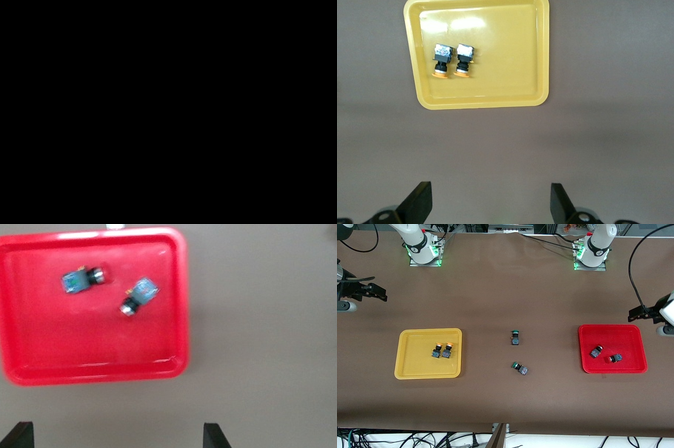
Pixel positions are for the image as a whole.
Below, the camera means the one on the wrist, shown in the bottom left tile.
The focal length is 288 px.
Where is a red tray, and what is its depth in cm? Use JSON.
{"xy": [32, 339], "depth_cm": 52.6}
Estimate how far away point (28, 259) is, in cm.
49.6
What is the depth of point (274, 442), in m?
0.582
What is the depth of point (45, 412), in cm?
55.8
